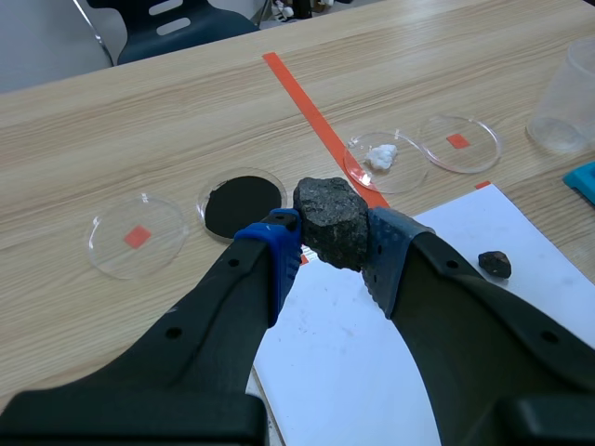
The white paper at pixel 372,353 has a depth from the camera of 28 cm.
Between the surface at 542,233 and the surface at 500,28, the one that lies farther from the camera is the surface at 500,28.
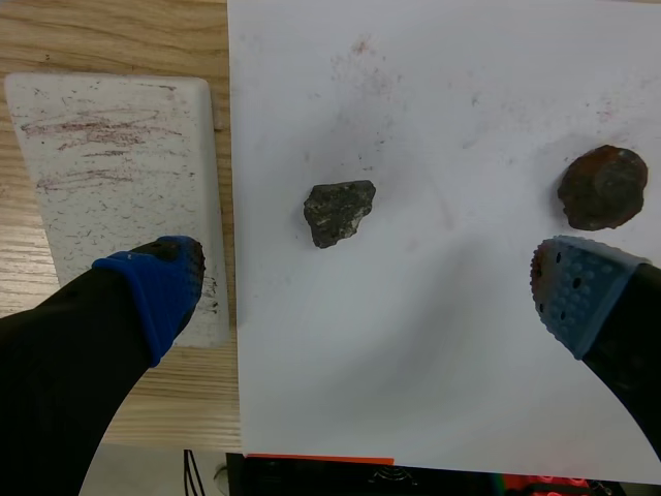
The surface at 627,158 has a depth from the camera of 12 cm.
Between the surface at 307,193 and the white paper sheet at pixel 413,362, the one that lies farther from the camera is the white paper sheet at pixel 413,362.
